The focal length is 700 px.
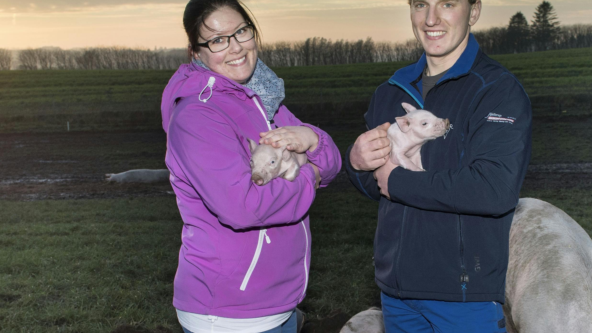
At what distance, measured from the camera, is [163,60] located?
33.4 metres

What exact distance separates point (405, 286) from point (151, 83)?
31269 millimetres

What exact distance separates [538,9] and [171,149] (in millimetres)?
51405

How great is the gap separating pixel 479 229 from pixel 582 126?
64.7ft

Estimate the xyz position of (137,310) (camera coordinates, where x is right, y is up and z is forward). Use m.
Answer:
(-1.61, -1.48, 7.23)

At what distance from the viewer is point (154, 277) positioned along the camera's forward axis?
27.6 feet

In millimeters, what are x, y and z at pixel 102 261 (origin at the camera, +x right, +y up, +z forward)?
(-2533, -1249, 9300)

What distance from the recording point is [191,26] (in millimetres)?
2593

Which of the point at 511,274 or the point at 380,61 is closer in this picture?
the point at 511,274

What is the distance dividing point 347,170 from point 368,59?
108 feet

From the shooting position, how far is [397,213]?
9.01ft

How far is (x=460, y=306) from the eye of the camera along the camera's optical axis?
259cm

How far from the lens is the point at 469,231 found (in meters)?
2.57

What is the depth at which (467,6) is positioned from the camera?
2.69 meters

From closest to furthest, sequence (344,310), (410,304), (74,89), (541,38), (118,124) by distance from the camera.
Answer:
(410,304) → (344,310) → (118,124) → (74,89) → (541,38)

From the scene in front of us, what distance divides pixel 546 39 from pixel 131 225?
43925mm

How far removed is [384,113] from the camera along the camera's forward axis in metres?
3.00

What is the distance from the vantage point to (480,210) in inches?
95.3

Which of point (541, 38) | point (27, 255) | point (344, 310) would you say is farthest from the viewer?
point (541, 38)

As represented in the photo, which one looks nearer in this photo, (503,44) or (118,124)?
(118,124)

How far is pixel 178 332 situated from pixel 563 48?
46.7 m

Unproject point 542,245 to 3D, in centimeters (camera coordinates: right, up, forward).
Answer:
(180, -58, 493)

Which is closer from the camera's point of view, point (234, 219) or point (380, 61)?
point (234, 219)
